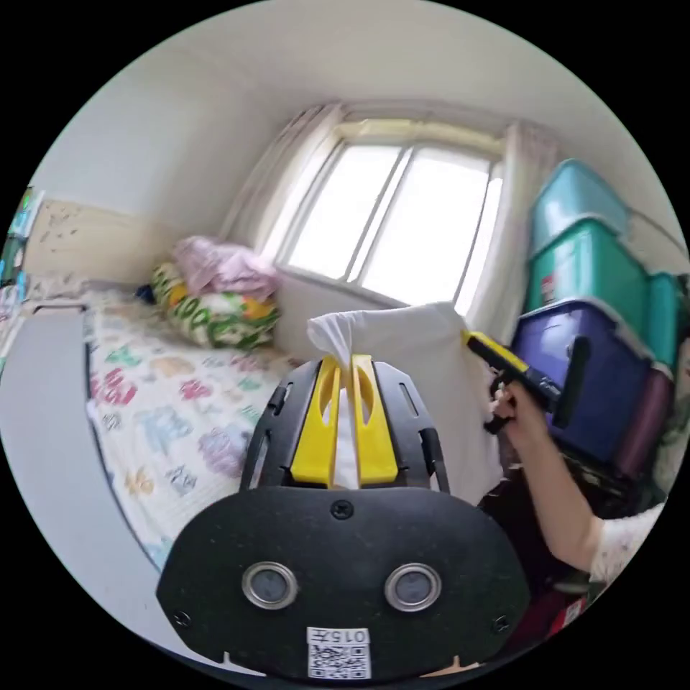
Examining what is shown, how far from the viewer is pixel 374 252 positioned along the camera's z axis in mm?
2076

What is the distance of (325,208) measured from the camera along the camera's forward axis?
2373 millimetres

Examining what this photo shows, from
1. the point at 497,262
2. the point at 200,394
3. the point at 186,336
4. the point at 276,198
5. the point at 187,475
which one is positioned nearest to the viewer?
the point at 187,475

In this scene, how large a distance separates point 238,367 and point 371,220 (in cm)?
210.8

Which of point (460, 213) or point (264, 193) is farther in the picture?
point (264, 193)

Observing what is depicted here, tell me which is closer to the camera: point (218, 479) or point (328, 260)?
point (218, 479)

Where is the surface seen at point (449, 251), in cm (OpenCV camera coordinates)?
(104.1, -102.8, 175.1)

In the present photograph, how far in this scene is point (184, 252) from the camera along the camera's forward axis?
1.601m

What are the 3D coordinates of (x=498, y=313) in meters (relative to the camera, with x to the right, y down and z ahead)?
(1.033, -0.271, 1.140)

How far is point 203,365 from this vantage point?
116.8 centimetres

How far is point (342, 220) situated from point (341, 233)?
19.3cm

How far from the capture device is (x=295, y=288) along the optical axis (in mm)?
2078

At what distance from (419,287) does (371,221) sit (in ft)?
3.285

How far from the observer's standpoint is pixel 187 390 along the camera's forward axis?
87.0 cm

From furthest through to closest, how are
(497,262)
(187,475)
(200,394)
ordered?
(497,262) > (200,394) > (187,475)

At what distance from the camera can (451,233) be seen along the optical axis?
1.722 m

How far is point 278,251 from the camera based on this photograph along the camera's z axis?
2467mm

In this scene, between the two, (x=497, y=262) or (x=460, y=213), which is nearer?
(x=497, y=262)

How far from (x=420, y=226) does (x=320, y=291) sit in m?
1.306

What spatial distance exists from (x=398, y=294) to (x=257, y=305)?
1.431m

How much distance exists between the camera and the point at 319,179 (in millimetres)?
2279

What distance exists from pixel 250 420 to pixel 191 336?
1.047 meters

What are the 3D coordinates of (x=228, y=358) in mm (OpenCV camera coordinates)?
(-933, 37, 1450)
